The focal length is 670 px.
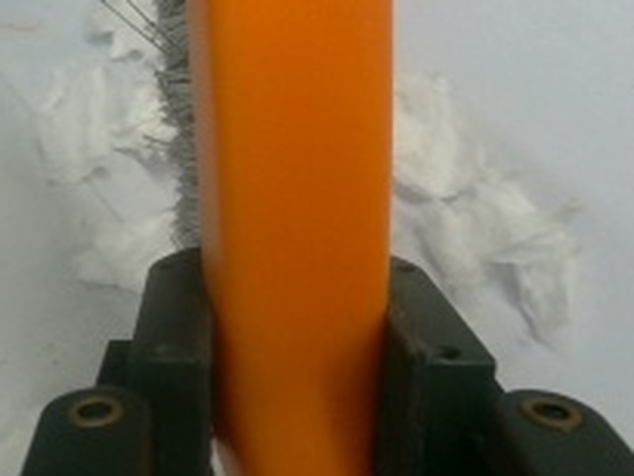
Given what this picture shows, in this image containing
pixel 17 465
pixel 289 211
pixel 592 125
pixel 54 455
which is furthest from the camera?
pixel 592 125

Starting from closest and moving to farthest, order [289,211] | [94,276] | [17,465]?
[289,211]
[17,465]
[94,276]

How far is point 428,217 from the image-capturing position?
242 millimetres

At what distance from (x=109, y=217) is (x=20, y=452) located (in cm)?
8.5

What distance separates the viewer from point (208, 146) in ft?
0.271

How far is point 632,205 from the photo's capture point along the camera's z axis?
0.258m

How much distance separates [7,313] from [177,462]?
15.8 centimetres

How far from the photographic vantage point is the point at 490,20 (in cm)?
30.2

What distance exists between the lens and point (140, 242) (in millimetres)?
220

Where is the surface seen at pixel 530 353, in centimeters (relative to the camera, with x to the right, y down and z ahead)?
(6.6, 3.7, 22.3)

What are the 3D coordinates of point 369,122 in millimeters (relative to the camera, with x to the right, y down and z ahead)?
(6, -13, 81)

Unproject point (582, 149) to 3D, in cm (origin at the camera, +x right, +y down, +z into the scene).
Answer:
(9.8, -3.3, 27.0)

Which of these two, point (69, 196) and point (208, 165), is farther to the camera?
point (69, 196)

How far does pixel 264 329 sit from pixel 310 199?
0.67 inches

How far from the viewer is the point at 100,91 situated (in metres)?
0.251

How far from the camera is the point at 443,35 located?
0.294 meters

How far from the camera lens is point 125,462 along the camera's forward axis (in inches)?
2.36

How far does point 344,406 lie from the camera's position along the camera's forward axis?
8.7cm

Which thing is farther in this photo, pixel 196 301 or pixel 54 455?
pixel 196 301

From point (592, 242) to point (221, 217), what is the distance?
19.7cm

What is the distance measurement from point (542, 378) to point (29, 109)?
208 millimetres

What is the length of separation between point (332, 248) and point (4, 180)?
192 mm

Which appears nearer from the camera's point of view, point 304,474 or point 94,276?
point 304,474
